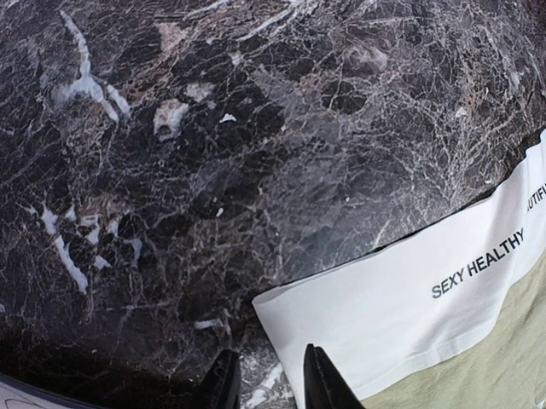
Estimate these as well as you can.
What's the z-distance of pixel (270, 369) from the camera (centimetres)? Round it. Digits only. 11
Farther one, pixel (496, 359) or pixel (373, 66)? pixel (496, 359)
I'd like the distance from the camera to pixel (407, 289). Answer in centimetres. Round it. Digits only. 12
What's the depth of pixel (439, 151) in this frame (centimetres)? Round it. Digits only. 12
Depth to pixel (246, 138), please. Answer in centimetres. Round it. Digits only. 11
